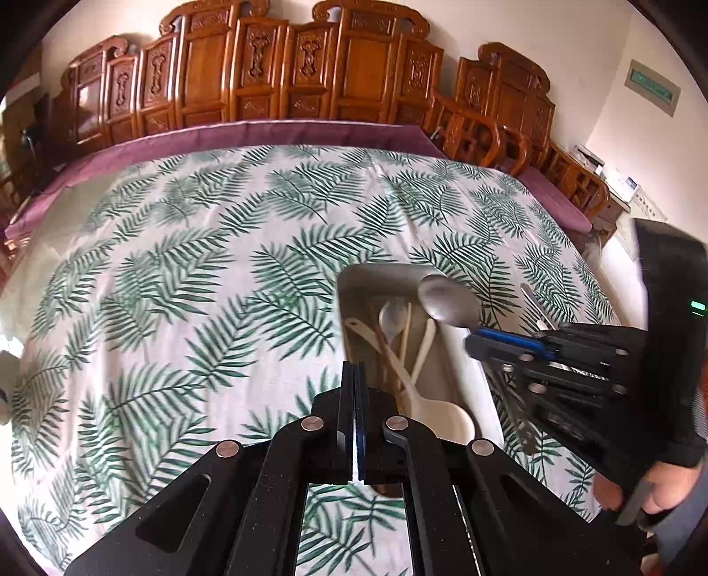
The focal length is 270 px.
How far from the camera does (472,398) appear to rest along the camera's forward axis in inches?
8.88

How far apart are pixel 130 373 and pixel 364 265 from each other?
0.272 m

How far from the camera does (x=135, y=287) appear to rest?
0.261 m

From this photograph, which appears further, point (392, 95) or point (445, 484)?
point (392, 95)

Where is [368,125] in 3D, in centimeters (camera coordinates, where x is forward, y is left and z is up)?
(97.6, -6.2, 74.2)

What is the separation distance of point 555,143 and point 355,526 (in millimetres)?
1911

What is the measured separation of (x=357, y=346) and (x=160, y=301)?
0.233 m

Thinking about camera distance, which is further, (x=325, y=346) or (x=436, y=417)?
(x=325, y=346)

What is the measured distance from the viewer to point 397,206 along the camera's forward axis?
0.430 m

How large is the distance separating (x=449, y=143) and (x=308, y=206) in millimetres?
827

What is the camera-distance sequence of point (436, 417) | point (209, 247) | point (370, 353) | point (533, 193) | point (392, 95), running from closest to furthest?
point (436, 417) → point (370, 353) → point (209, 247) → point (533, 193) → point (392, 95)

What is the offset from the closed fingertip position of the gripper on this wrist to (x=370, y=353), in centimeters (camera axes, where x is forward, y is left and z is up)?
(12.9, -1.6, -1.5)

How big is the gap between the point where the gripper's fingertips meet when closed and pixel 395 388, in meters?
0.128

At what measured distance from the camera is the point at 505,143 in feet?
2.104

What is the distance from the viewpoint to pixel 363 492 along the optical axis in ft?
0.618

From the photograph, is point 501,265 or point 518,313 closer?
point 518,313

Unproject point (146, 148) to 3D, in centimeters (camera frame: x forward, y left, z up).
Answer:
(71.4, 82.0, 60.6)

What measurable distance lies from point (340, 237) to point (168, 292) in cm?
23.5

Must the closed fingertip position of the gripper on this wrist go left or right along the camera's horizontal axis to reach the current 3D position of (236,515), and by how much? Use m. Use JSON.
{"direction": "left", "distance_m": 0.028}

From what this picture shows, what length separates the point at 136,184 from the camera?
1.268 ft

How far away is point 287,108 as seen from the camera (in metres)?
0.929

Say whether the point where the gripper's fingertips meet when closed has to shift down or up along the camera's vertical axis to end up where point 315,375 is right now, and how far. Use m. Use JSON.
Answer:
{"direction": "down", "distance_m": 0.034}

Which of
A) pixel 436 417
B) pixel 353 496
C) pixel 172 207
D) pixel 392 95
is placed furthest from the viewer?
pixel 392 95

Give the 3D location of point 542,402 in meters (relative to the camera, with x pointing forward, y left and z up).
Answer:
(0.100, -0.090, -0.048)

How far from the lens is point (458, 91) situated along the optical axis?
0.954 m

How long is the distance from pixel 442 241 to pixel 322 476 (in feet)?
1.279

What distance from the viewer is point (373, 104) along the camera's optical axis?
973mm
